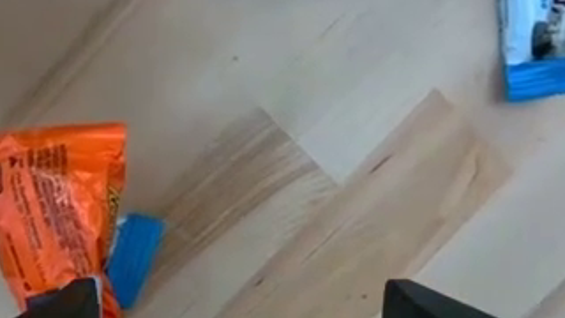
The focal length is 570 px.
Estimate the camera's range to the surface at [165, 278]. I need it in cm. Return JSON.
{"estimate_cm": 19.7}

Range to the surface at [25, 200], in cm? Return JSON.
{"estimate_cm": 15.7}

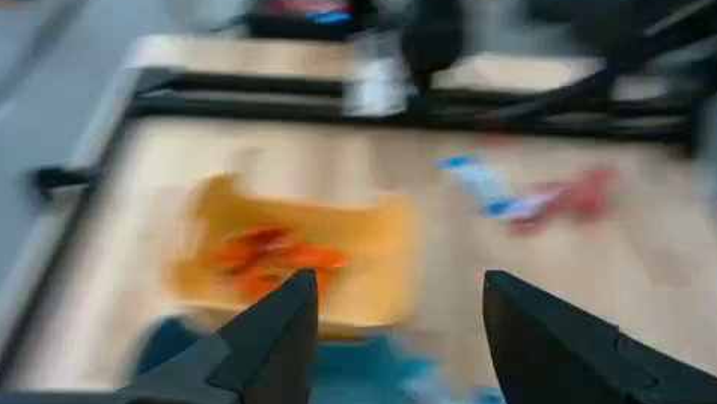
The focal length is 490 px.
Estimate the camera's range to the surface at [368, 386]. I need it in cm. Return JSON.
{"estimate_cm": 41.8}

Range to the surface at [704, 35], in cm? Return JSON.
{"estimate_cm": 25.9}

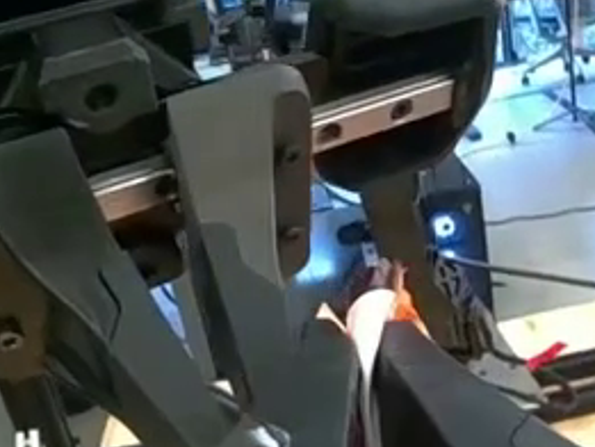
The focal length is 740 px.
Estimate the camera's range to the surface at [55, 160]. I need it in cm. Return JSON.
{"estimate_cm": 13.2}

Range to the surface at [498, 142], in cm? Return JSON.
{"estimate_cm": 407.8}

